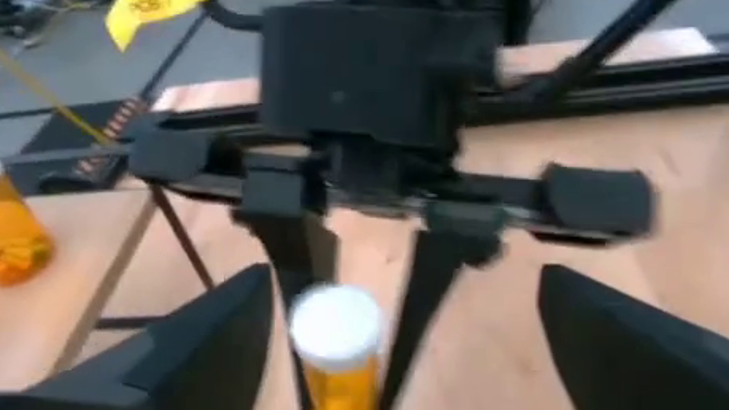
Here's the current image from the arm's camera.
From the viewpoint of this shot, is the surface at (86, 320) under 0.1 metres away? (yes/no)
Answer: No
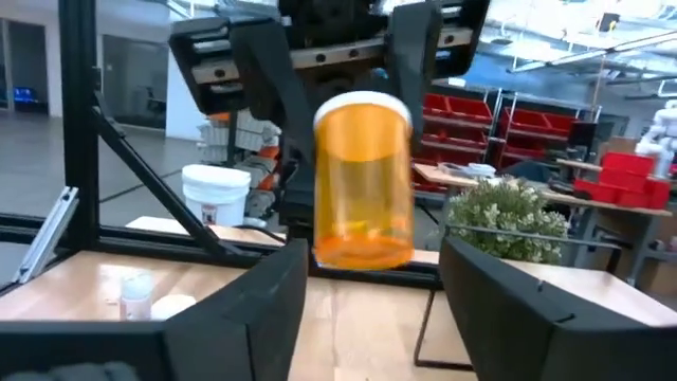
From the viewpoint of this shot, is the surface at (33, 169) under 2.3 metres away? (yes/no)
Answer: No
